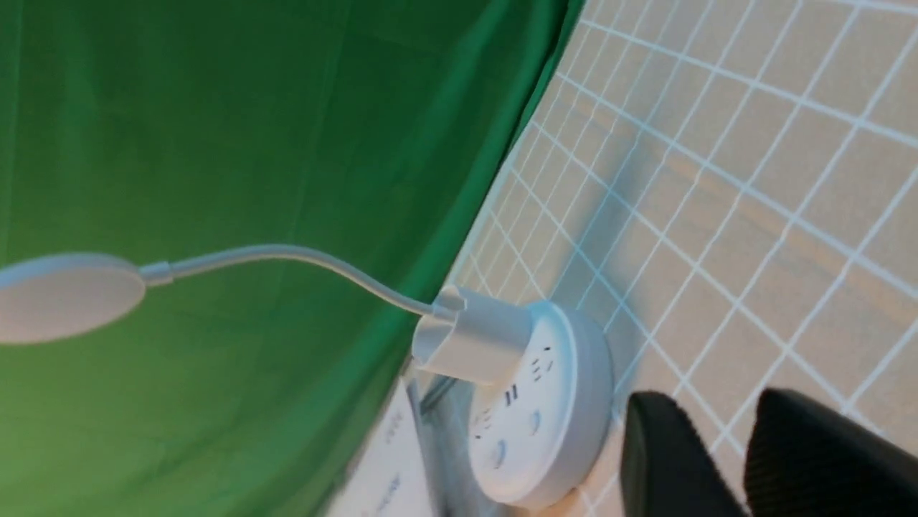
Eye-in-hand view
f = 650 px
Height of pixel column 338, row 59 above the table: 173 mm.
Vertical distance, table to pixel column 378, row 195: 96 mm.
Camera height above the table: 240 mm.
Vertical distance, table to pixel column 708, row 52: 0 mm.
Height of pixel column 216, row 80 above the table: 258 mm.
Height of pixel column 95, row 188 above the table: 324 mm.
